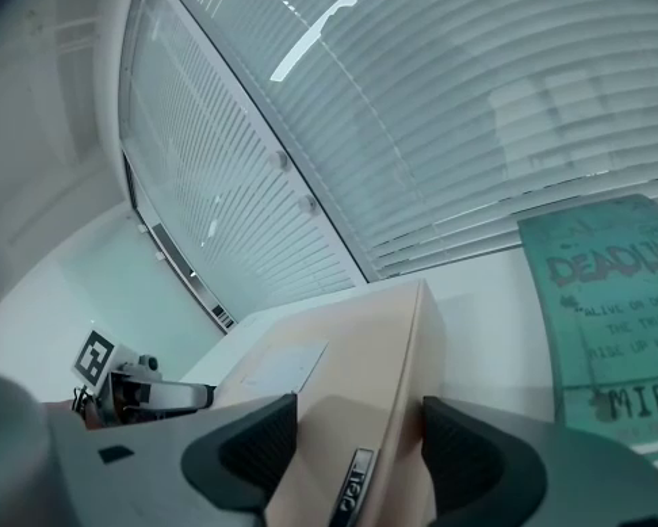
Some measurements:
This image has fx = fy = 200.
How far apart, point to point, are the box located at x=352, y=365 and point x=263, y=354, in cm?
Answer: 10.6
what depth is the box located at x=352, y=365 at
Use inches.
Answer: 4.6
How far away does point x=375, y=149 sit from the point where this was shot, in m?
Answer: 0.288
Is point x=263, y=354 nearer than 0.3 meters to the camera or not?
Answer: Yep
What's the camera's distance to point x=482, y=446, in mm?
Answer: 42
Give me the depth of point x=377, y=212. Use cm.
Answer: 33.6
